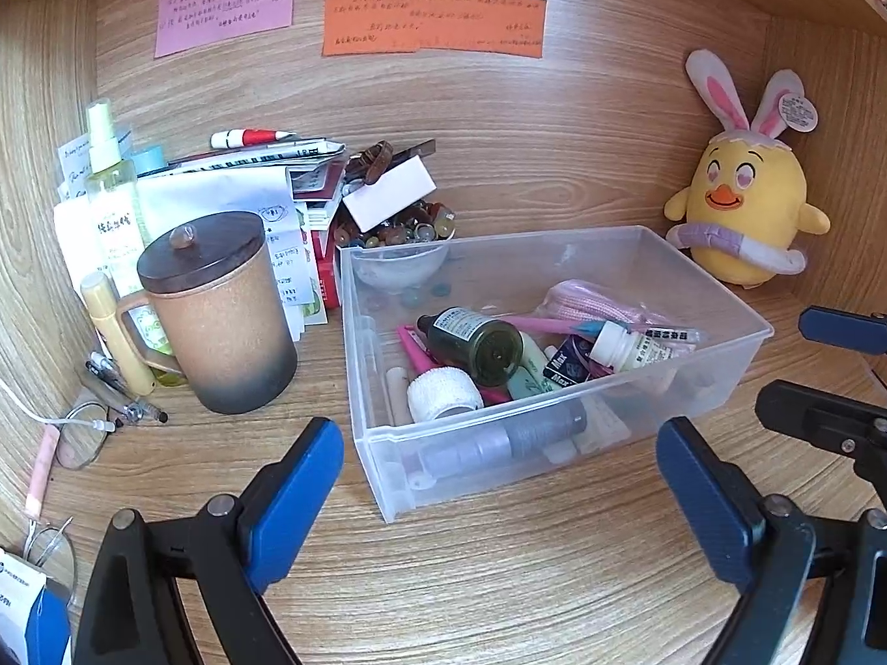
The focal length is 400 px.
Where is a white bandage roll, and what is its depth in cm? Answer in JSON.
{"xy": [444, 390], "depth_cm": 20.0}
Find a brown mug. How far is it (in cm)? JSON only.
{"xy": [209, 284], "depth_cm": 17.1}
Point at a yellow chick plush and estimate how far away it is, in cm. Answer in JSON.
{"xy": [745, 208], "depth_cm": 34.8}
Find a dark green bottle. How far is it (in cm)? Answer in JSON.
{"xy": [477, 343], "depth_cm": 22.8}
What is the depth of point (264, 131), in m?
0.288
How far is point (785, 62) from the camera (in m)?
0.337
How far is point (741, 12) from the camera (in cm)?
32.9
